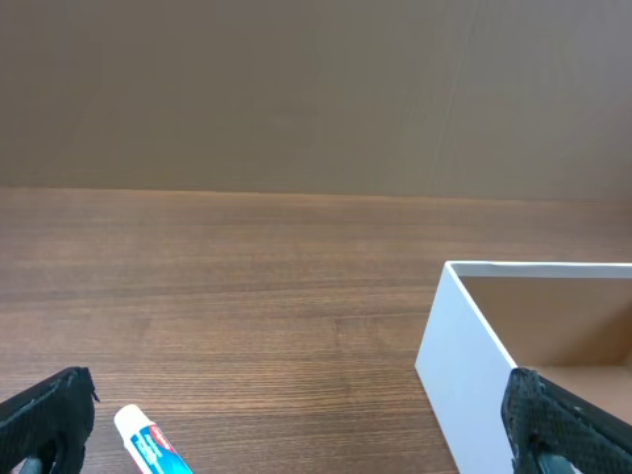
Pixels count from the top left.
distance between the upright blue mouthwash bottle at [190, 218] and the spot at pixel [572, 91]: not found
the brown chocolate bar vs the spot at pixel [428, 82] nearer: can't see any brown chocolate bar
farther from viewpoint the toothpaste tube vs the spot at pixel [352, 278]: the spot at pixel [352, 278]
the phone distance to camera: no phone in view
